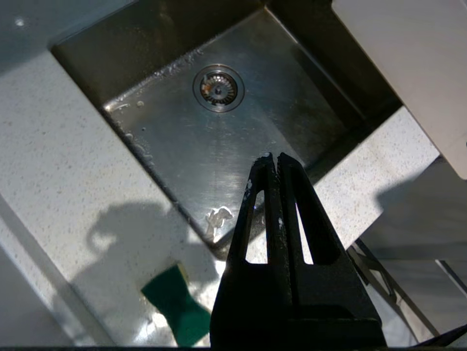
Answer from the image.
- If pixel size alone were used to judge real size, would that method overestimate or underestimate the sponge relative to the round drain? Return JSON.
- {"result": "overestimate"}
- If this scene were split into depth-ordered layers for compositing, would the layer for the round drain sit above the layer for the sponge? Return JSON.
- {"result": "no"}
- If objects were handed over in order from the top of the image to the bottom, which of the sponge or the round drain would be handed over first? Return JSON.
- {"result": "the round drain"}
